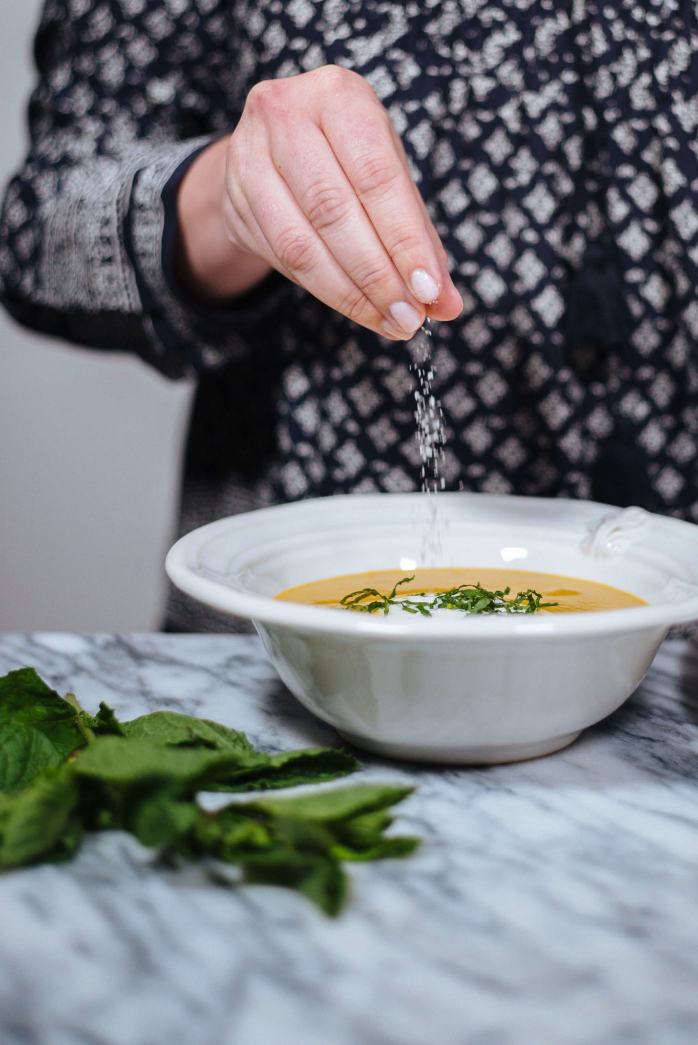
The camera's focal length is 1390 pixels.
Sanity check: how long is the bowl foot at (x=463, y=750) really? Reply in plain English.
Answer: That's around 10.1 centimetres.
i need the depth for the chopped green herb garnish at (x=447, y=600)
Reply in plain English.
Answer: The chopped green herb garnish at (x=447, y=600) sits about 63.0 centimetres away.
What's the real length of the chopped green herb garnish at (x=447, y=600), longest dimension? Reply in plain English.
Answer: Roughly 9.7 centimetres.
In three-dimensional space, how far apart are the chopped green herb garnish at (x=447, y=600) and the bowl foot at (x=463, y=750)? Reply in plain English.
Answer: About 7.0 centimetres.
